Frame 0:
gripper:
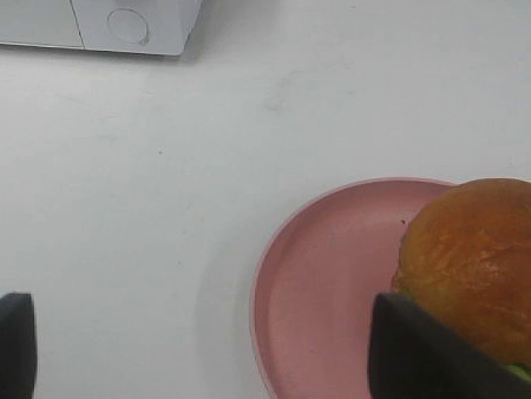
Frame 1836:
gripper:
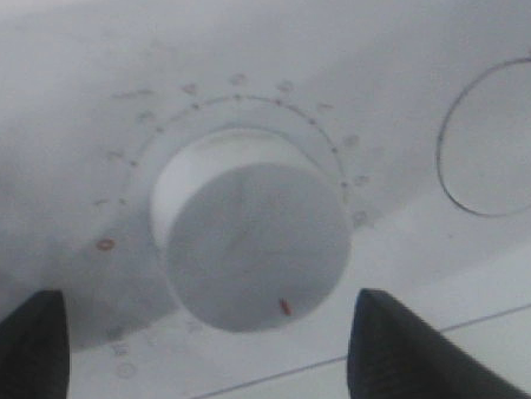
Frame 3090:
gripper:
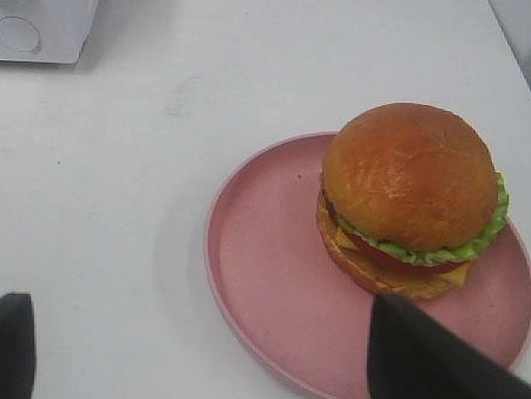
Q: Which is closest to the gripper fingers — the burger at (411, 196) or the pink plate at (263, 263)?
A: The answer is the burger.
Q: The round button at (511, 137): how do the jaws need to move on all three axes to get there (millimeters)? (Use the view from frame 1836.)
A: Go 67 millimetres right, 35 millimetres up and 22 millimetres forward.
